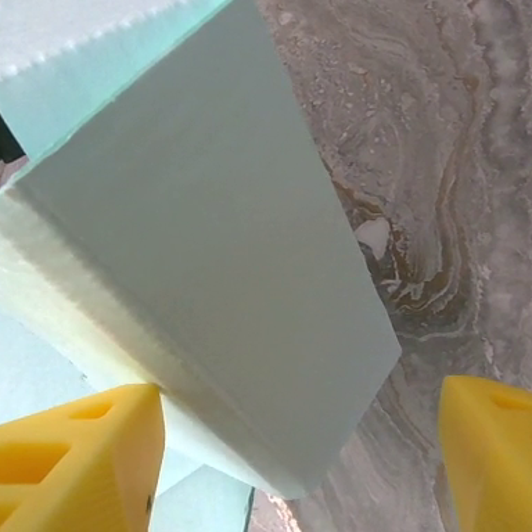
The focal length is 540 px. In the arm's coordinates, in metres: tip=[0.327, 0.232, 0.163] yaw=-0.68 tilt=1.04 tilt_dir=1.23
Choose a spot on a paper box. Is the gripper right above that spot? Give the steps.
Paper box: pixel (183, 243)
Going straight down, the gripper lands at: (494, 454)
Error right in the picture ≈ -0.001 m
Error up in the picture ≈ 0.019 m
Picture right, in the arm's axes = (cos(yaw), sin(yaw)) = (cos(-0.68), sin(-0.68)) = (0.778, -0.629)
Picture up, in the arm's axes = (-sin(yaw), cos(yaw)) = (0.629, 0.778)
Move = error right · picture right + error up · picture up = -0.001 · (0.778, -0.629) + 0.019 · (0.629, 0.778) = (0.011, 0.015) m
New position = tip + move = (0.327, 0.232) + (0.011, 0.015) = (0.338, 0.247) m
Distance to move = √(0.011² + 0.015²) = 0.019 m
Lined up (within 0.02 m)? 0.019 < 0.02, so yes
